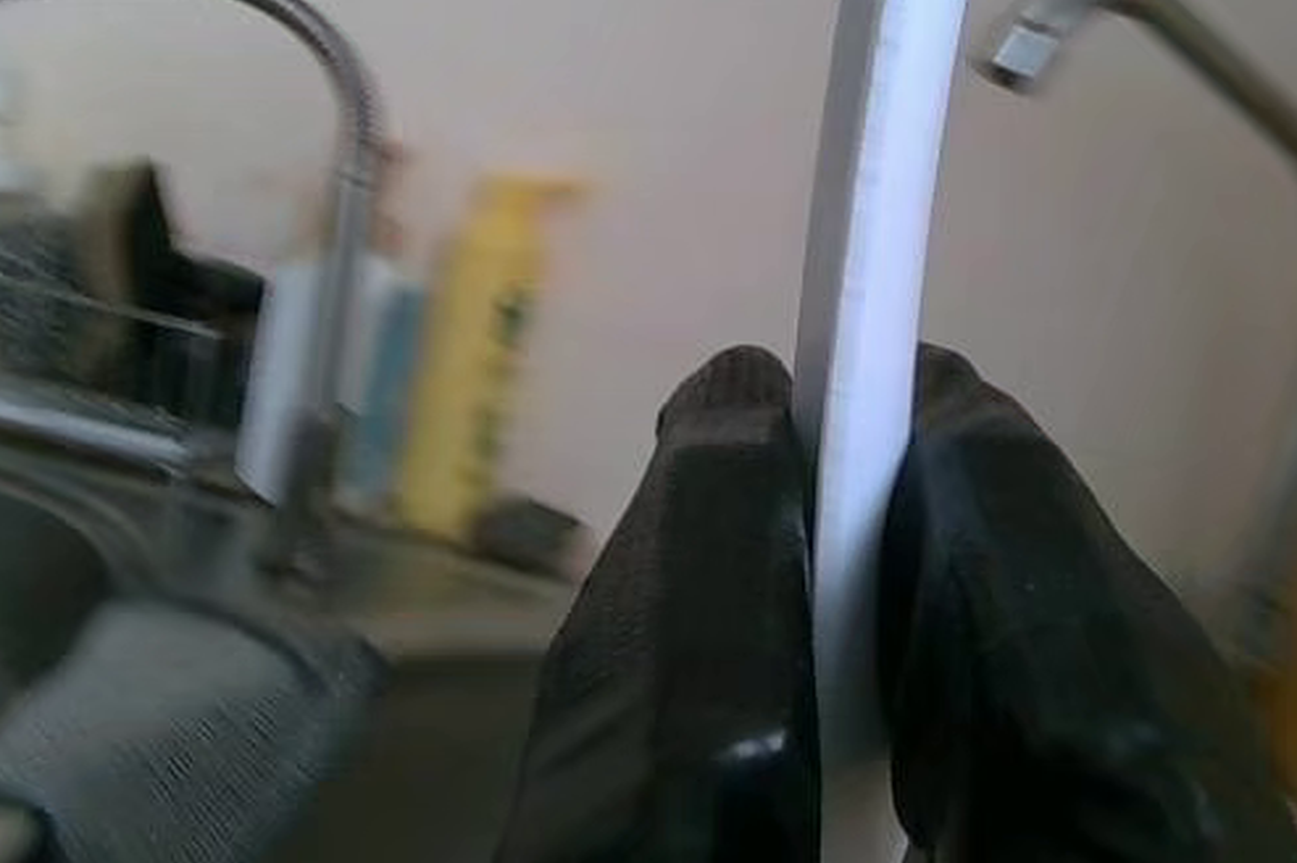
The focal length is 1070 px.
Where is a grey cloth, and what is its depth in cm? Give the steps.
Pixel: (188, 727)
Edges: (76, 646), (271, 841)
Span in pixels = sqrt((271 - 76)**2 + (841 - 646)**2) = 276 px
Actual span ~ 9.6 cm
Depth = focal length * actual span / span in pixels = 1070 * 9.6 / 276 = 37.2 cm
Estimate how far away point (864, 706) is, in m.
0.07
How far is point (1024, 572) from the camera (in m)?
0.06
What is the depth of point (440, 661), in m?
0.44
